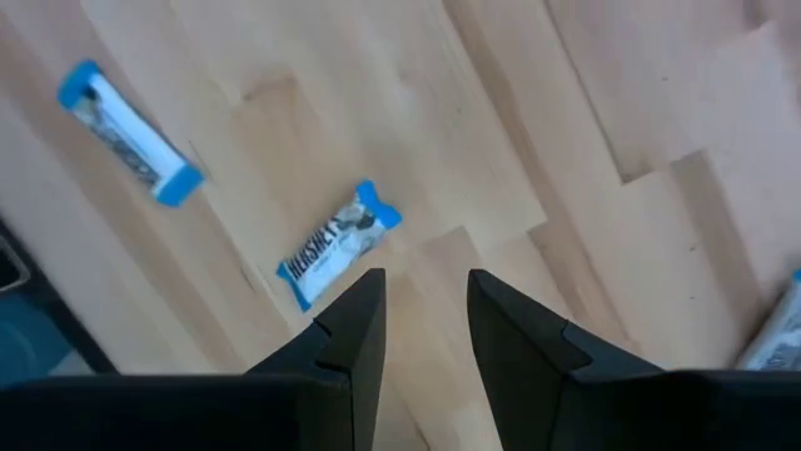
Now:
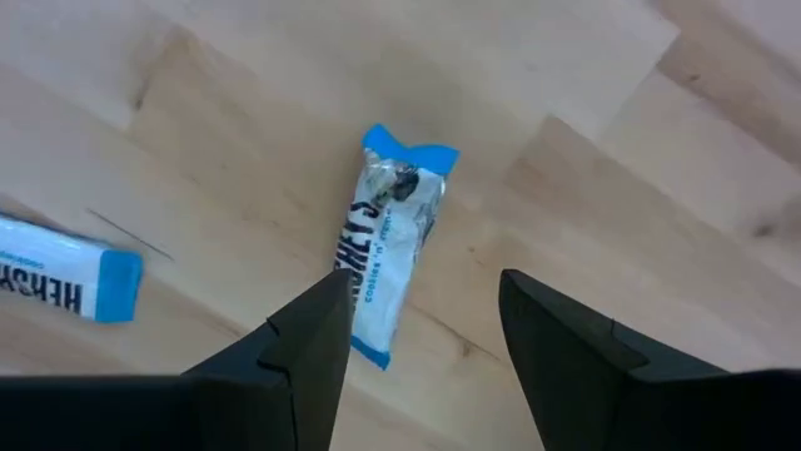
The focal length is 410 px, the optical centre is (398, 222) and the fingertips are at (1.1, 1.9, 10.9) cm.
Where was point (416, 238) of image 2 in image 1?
[357, 252]
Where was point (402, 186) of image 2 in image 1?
[363, 222]
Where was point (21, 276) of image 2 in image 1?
[132, 155]
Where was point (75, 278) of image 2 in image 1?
[160, 172]
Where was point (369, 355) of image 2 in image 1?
[300, 300]
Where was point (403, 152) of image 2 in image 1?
[376, 204]
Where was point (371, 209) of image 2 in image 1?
[341, 225]
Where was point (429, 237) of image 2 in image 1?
[365, 255]
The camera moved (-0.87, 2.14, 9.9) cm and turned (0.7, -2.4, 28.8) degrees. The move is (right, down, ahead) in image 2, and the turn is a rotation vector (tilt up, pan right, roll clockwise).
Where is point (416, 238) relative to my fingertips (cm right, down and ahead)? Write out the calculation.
Match in image 1: (357, 252)
Lens distortion: small
Corrected for the turn = (357, 252) rotated by (-0.7, 2.4, -28.8) degrees = (394, 269)
Parallax in y = 269 - 238 = 31 px
Pixels from centre = 269 - 222 = 47 px
Depth = (focal length * move down - pixels from centre * move ahead) / parallax = (410 * 2.14 - 47 * 9.9) / 31 = (877.4 - 465.3) / 31 = 412.1 / 31 = 13.3 cm
Right of the camera = (x - centre x) * depth / focal length = (416 - 398) * 13.3 / 410 = 0.6 cm
Down from the camera = (y - centre y) * depth / focal length = (238 - 222) * 13.3 / 410 = 0.5 cm
Offset = (right, down, depth) - fingertips = (0.6, 0.5, 13.3) - (1.1, 1.9, 10.9) = (-0.5, -1.4, 2.4) cm
Is that point where the fingertips would close? no
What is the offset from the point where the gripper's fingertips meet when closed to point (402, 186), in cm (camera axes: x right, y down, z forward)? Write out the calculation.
Match in image 1: (363, 222)
Lens distortion: small
Corrected for the turn = (363, 222) rotated by (-0.7, 2.4, -28.8) degrees = (385, 239)
Parallax in y = 239 - 186 = 53 px
Pixels from centre = 239 - 222 = 17 px
Depth = (focal length * move down - pixels from centre * move ahead) / parallax = (410 * 2.14 - 17 * 9.9) / 53 = (877.4 - 168.3) / 53 = 709.1 / 53 = 13.4 cm
Right of the camera = (x - centre x) * depth / focal length = (402 - 398) * 13.4 / 410 = 0.1 cm
Down from the camera = (y - centre y) * depth / focal length = (186 - 222) * 13.4 / 410 = -1.2 cm
Offset = (right, down, depth) - fingertips = (0.1, -1.2, 13.4) - (1.1, 1.9, 10.9) = (-1.0, -3.1, 2.5) cm
Is that point where the fingertips would close? no
